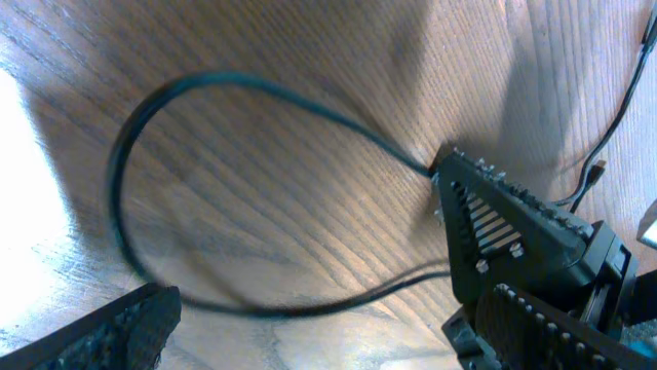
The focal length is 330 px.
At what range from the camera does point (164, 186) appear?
12.6 centimetres

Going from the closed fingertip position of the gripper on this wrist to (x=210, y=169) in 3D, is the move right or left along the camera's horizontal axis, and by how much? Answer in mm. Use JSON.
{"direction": "left", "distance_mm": 47}

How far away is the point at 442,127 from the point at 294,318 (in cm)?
13.7

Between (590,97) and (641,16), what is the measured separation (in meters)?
0.075

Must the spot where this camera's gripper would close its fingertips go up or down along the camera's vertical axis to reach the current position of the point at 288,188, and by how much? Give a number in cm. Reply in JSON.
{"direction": "up", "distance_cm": 3.2}

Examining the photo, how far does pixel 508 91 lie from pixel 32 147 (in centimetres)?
24.1

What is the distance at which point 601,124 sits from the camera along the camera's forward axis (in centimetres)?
30.4

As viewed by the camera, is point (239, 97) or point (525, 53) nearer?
point (239, 97)

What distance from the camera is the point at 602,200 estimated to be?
374 mm

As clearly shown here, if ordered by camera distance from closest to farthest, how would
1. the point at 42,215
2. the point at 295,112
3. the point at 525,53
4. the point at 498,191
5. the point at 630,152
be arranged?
1. the point at 42,215
2. the point at 295,112
3. the point at 498,191
4. the point at 525,53
5. the point at 630,152

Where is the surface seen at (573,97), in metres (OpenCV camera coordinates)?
(0.191, -0.070, 0.260)

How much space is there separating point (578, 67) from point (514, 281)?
194 mm

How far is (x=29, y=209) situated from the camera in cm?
10.6

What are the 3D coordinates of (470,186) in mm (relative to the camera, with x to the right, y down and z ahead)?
(74, 0, 177)

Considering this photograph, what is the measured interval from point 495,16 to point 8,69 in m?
0.214

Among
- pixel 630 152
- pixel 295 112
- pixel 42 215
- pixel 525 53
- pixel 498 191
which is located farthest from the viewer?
pixel 630 152

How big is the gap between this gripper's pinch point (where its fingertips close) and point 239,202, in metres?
0.068

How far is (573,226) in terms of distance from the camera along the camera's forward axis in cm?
15.8

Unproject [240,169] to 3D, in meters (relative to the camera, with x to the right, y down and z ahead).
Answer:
(-0.038, -0.007, 0.139)

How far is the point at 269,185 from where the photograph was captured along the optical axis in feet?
0.487

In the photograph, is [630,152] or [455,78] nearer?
[455,78]

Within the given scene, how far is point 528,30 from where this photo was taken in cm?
20.4

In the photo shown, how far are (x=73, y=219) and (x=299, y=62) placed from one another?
0.100m

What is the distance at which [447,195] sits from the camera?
0.623 ft

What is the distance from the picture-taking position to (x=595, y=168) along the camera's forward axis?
13.03 inches

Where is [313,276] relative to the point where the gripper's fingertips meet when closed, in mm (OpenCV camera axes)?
(-9, 16, 86)
